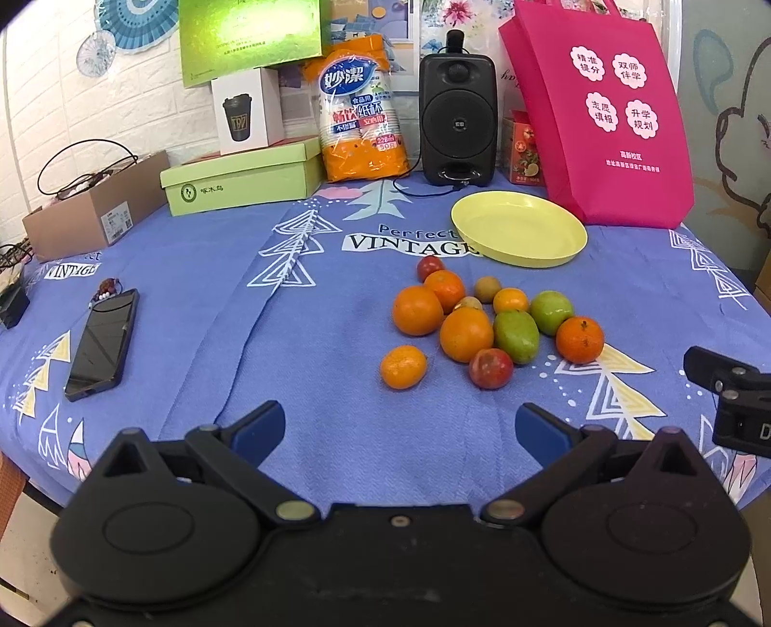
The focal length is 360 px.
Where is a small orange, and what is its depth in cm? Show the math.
Location: (405, 364)
Opposite edges: (386, 384), (420, 350)
Size in the image = sqrt((420 - 386)^2 + (384 - 350)^2) = 48 px
Physical size: about 3.5 cm
Distance from the camera = focal length * physical size / size in the image = 360 * 3.5 / 48 = 26.2 cm
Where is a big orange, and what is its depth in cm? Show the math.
Location: (467, 329)
Opposite edges: (442, 348), (488, 318)
Size in the image = sqrt((488 - 442)^2 + (348 - 318)^2) = 55 px
Physical size: about 4.3 cm
Distance from the camera = focal length * physical size / size in the image = 360 * 4.3 / 55 = 28.1 cm
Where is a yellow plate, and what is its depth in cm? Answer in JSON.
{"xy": [518, 229], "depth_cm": 46.3}
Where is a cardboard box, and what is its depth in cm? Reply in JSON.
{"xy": [287, 170], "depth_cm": 52.6}
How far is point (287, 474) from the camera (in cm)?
21.0
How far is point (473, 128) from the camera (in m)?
0.516
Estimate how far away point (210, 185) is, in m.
0.535
